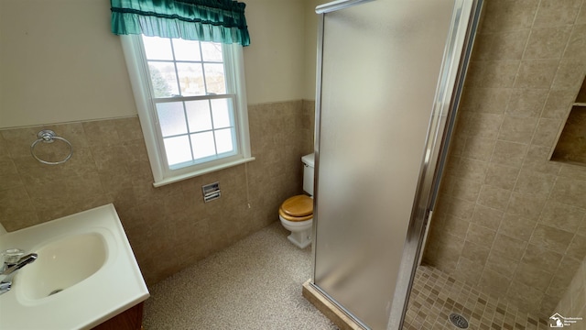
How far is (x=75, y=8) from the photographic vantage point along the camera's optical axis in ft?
3.70

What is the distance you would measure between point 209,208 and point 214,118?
0.77 metres

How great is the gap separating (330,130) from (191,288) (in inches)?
64.9

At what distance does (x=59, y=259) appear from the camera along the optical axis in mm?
1119

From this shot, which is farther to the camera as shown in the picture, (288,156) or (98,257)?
(288,156)

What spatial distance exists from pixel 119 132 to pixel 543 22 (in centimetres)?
242

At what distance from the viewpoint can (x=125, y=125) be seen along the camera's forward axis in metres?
1.39

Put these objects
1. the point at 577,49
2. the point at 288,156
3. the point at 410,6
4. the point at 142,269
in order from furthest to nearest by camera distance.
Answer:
the point at 288,156 → the point at 142,269 → the point at 577,49 → the point at 410,6

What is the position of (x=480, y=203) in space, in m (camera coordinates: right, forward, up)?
(1.30, 1.55, -0.27)

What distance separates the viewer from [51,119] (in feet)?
3.87

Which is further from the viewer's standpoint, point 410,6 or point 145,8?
point 145,8

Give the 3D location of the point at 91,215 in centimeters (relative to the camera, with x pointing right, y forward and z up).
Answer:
(-121, 134, -30)

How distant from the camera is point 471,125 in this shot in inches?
58.0

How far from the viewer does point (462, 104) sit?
1.47 meters

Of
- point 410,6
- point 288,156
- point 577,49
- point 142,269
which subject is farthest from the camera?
point 288,156

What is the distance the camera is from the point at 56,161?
4.04ft

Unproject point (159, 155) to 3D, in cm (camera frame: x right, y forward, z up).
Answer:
(-96, 161, 7)

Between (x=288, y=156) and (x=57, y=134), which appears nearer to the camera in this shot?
(x=57, y=134)

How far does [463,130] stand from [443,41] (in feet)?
3.49

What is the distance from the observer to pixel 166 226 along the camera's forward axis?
68.4 inches

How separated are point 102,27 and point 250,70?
3.13 ft

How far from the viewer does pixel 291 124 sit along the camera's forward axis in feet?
7.60

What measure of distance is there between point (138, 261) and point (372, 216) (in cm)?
172
